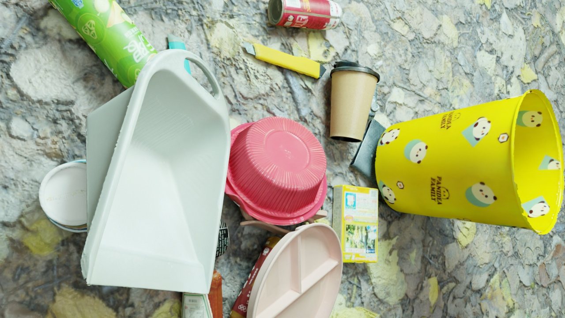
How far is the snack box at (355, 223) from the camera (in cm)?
75.4
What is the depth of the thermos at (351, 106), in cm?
75.3
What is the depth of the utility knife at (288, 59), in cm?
73.0
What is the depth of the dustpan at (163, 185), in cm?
49.1
